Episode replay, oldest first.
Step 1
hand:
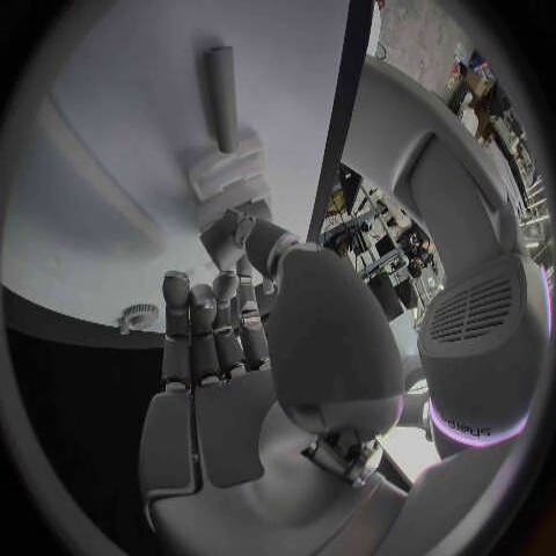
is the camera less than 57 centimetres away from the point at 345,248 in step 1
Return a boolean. false
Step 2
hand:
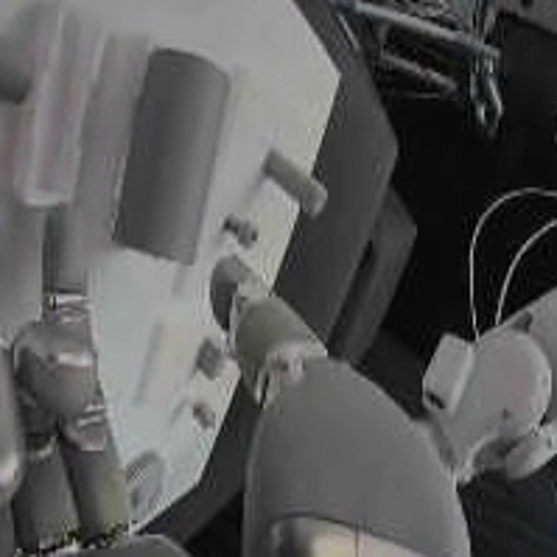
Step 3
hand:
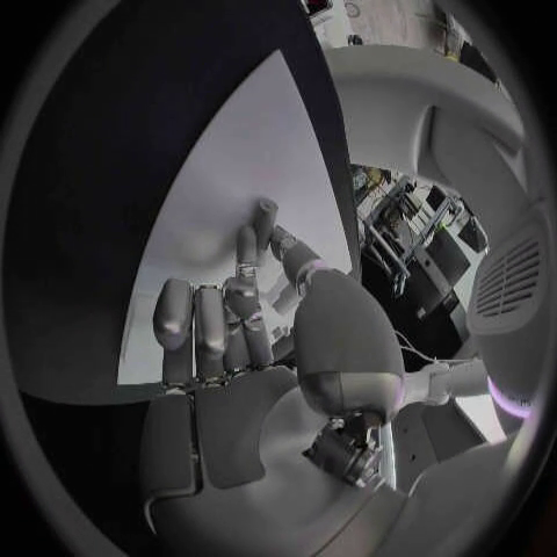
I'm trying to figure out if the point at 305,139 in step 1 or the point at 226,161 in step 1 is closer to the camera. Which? the point at 226,161 in step 1
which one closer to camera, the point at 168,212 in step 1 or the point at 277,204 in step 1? the point at 168,212 in step 1
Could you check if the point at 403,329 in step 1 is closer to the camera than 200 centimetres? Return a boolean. false
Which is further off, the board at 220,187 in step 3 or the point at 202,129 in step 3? the board at 220,187 in step 3
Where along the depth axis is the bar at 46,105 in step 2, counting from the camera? 9.9 centimetres
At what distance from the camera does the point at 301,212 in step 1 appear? 19.3 centimetres
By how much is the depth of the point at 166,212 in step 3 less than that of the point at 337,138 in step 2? 28.5 centimetres
